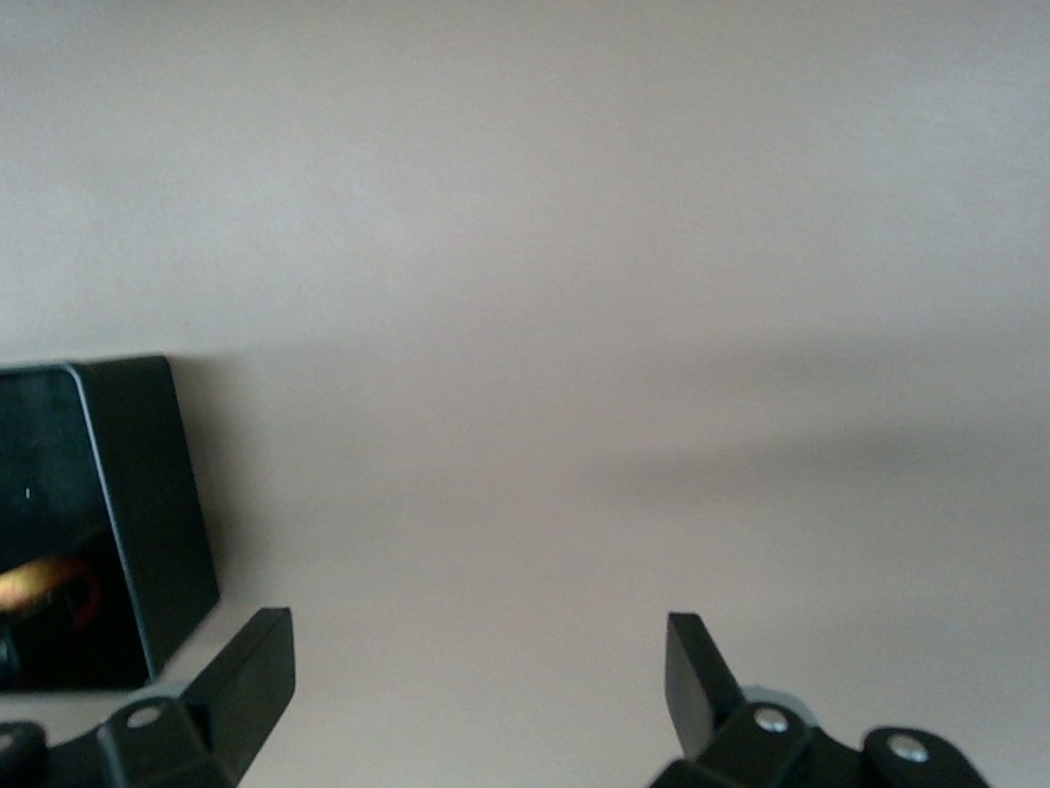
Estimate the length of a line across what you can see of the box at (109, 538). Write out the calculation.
Actual span ≈ 23.6 cm
Edges: (109, 360), (109, 687)
Span in pixels = 687 - 360 = 327 px
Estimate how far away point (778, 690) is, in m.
0.51
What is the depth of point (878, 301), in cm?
44.1
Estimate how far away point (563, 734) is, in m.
0.54
